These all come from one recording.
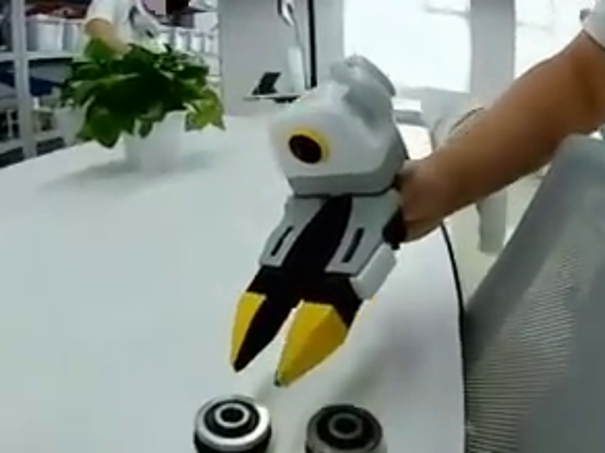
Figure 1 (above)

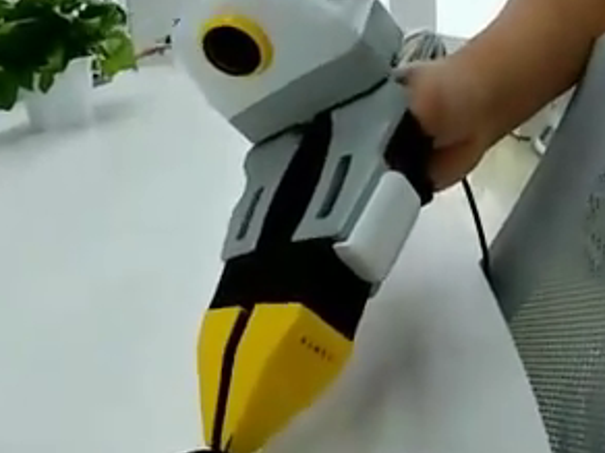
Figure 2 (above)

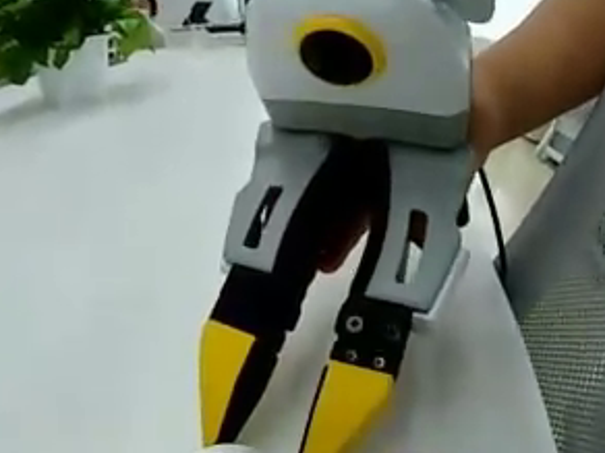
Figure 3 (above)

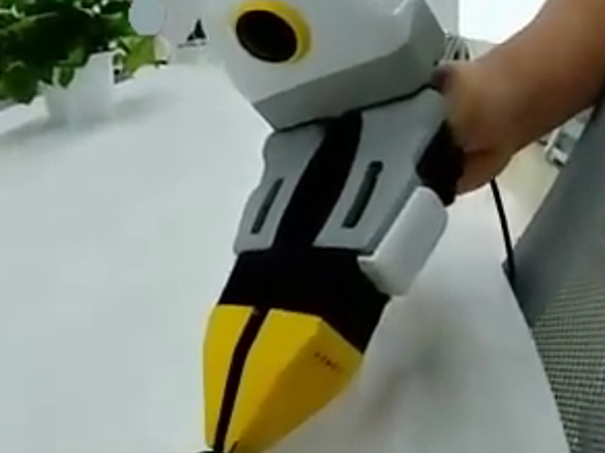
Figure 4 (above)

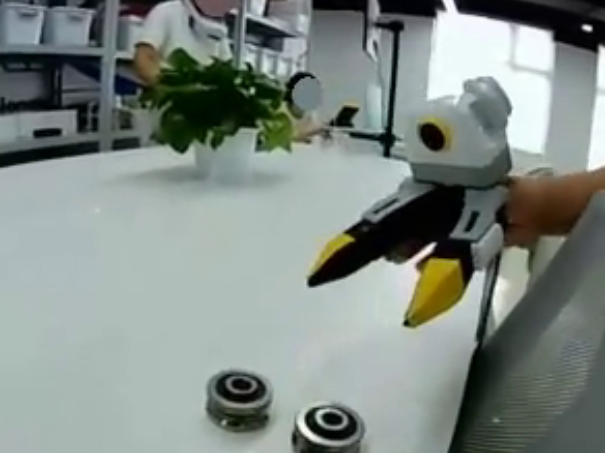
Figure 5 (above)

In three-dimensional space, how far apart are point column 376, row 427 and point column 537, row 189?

About 0.24 m.

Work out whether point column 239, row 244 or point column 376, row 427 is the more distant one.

Point column 239, row 244 is the farther one.

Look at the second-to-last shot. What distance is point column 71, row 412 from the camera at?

About 0.16 m.

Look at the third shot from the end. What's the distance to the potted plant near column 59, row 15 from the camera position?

It's roughly 0.59 m from the lens.

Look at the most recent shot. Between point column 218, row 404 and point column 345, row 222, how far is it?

About 0.53 m.

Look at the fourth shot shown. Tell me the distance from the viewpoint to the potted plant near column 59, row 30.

That's 0.60 m.

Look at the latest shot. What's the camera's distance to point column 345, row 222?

0.75 m or so.

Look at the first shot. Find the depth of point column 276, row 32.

It's about 4.88 m away.

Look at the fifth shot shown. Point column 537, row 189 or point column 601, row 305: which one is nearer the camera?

Should be point column 601, row 305.

